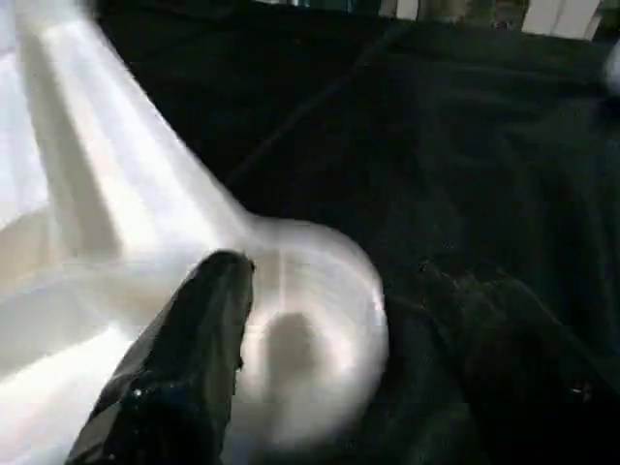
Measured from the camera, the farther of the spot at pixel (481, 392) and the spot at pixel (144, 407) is the spot at pixel (481, 392).
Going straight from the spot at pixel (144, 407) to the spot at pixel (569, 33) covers 37.1 inches.
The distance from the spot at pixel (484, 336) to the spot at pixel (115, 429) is 2.6 inches.
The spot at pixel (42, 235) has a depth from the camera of 6.3 inches.
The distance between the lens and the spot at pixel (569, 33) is 28.6 inches.
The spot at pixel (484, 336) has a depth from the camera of 3.0 inches.
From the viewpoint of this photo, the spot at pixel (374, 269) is 6.1 inches away.
